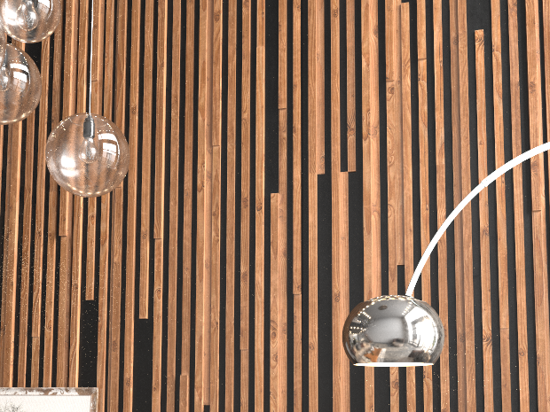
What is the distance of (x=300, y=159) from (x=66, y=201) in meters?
1.40

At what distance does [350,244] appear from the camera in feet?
13.7

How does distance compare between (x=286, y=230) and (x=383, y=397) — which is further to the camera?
(x=286, y=230)

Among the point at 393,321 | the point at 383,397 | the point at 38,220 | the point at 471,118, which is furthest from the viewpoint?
the point at 38,220

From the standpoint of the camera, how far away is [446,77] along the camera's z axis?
430cm

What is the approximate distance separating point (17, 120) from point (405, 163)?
233 cm

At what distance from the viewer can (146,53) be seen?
471 centimetres

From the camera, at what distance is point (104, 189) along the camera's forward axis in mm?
2234

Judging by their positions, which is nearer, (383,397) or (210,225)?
(383,397)

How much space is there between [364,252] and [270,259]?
1.71 feet

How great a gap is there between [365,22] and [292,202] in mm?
1049

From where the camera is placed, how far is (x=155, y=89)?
184 inches

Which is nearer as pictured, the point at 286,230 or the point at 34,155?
the point at 286,230

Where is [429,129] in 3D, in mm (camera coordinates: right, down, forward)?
(818, -394, 4248)

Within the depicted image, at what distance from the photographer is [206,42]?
15.2 ft

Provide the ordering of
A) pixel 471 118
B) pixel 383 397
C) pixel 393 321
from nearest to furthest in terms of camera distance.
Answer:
pixel 393 321
pixel 383 397
pixel 471 118

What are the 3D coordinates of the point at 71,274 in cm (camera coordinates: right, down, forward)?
(-119, 40, 451)

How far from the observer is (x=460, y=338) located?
3.93m

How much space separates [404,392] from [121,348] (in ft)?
5.27

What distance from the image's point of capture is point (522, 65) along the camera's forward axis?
4222mm

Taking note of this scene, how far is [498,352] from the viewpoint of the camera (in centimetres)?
388

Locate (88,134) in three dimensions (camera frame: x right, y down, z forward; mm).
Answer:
(-514, -194, 2176)

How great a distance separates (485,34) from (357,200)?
1095 millimetres
